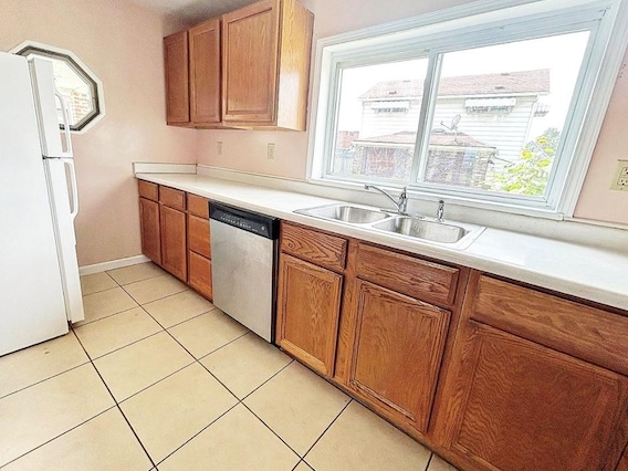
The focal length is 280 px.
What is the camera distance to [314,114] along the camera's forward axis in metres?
1.96

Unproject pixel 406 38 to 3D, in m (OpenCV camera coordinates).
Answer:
(0.53, -1.14, 1.62)

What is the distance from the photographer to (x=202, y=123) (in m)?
2.31

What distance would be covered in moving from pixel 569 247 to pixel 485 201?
399 mm

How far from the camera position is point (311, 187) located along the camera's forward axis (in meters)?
2.06

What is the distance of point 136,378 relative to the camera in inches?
56.6

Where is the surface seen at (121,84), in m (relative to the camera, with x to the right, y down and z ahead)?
(-1.63, -1.27, 2.32)

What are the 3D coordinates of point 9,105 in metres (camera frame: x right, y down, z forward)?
(-1.43, -0.61, 1.28)

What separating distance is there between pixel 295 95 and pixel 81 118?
1772 millimetres

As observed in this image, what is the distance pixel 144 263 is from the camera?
2.78 metres

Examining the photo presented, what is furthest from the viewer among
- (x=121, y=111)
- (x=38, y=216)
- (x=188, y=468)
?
(x=121, y=111)

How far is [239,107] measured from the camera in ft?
6.54

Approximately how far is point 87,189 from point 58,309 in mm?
1161

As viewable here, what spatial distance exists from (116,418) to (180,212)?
1350mm

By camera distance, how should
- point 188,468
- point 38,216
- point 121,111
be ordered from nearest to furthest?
point 188,468 < point 38,216 < point 121,111

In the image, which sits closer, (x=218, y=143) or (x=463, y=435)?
(x=463, y=435)

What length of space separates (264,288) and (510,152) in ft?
4.83

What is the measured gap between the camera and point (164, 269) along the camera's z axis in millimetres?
2582

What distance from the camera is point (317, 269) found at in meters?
1.38

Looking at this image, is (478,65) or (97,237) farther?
(97,237)

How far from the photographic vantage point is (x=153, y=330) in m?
1.81

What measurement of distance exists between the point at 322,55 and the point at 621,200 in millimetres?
1724

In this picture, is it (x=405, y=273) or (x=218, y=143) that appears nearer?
(x=405, y=273)
